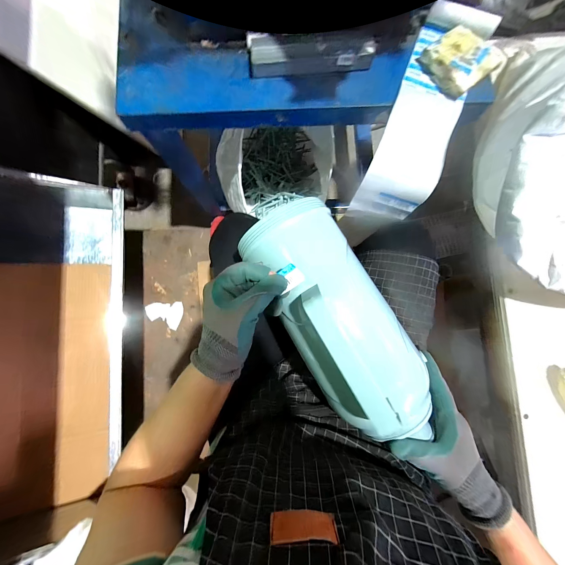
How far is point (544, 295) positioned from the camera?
0.48m

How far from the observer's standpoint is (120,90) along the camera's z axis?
416 millimetres

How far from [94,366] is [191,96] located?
82.0 cm

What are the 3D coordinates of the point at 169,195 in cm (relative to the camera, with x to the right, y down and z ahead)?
(-52.9, -40.7, 111.0)

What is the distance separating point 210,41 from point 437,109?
0.42 m

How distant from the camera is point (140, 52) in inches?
16.73

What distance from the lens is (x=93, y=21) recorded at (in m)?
0.71

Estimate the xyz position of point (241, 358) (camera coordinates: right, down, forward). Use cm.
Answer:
(-4.8, 8.9, 27.8)

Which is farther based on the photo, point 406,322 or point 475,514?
point 406,322

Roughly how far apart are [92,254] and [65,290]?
13.8 cm

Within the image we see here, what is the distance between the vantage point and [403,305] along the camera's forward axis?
404mm

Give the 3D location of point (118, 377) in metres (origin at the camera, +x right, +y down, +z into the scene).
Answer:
(-0.438, 0.254, 0.635)

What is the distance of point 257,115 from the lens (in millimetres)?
431

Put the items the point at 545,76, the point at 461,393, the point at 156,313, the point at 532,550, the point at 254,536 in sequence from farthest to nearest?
the point at 156,313, the point at 461,393, the point at 545,76, the point at 532,550, the point at 254,536

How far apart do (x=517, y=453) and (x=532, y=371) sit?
1.024 ft

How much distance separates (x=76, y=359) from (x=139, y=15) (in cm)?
86.1

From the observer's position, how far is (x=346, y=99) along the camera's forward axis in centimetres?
41.1

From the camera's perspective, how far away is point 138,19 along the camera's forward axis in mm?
432

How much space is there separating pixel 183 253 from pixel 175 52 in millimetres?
626

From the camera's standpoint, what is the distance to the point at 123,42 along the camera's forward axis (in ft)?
1.40

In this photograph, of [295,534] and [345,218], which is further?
[345,218]

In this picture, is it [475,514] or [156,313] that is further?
[156,313]

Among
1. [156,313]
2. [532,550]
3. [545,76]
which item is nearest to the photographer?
[532,550]
